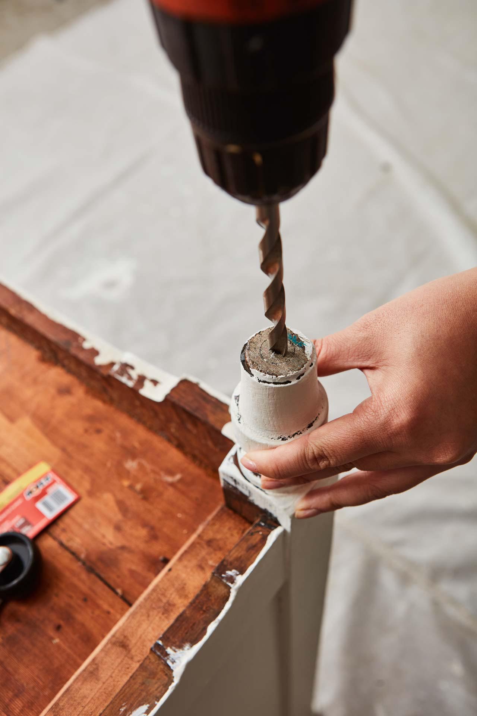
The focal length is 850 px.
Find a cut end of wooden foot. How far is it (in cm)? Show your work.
Location: (274, 358)
Edge pixels: (244, 353), (309, 357)
Span in pixels = √((309 - 244)² + (357 - 353)²) = 65 px
Actual span ≈ 3.3 cm
Distance from the camera = focal length · actual span / span in pixels = 850 · 3.3 / 65 = 43.2 cm
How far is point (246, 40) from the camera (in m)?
0.293
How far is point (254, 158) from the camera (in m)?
0.327
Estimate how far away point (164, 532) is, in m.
0.561
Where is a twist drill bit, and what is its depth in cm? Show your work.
Location: (274, 274)
Edge pixels: (267, 206), (282, 354)
Span in pixels = √((282 - 267)² + (354 - 206)²) = 149 px
Actual span ≈ 6.9 cm
Distance from the camera = focal length · actual span / span in pixels = 850 · 6.9 / 149 = 39.4 cm
